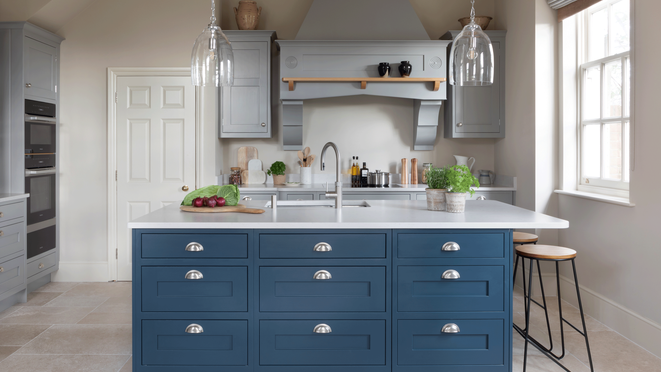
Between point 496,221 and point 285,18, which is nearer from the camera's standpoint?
point 496,221

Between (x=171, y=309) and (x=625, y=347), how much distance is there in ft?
9.22

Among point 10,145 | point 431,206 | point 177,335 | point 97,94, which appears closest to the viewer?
point 177,335

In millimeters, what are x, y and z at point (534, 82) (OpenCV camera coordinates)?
(1754, -890, 4230)

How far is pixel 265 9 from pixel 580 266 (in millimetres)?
3838

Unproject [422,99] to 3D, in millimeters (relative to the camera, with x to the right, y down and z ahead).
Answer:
(895, -844, 4720)

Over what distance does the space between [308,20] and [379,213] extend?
8.62ft

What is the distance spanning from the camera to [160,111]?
4.64 m

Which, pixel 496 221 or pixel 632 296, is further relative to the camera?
pixel 632 296

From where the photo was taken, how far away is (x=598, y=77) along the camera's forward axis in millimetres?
3839

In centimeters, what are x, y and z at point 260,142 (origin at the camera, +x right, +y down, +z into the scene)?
(-76, -46, 512)

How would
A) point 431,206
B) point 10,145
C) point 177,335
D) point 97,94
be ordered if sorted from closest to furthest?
point 177,335 → point 431,206 → point 10,145 → point 97,94

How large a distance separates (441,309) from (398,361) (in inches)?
13.5

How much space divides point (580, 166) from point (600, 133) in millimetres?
371

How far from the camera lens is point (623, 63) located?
353 centimetres

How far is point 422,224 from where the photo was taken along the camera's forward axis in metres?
2.41

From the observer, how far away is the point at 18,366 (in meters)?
2.70

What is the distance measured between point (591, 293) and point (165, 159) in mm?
3879

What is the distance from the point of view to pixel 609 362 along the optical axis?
2889mm

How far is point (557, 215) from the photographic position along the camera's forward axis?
4234 mm

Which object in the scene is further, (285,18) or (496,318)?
(285,18)

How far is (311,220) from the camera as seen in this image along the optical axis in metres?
2.44

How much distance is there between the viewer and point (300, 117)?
4.87 m
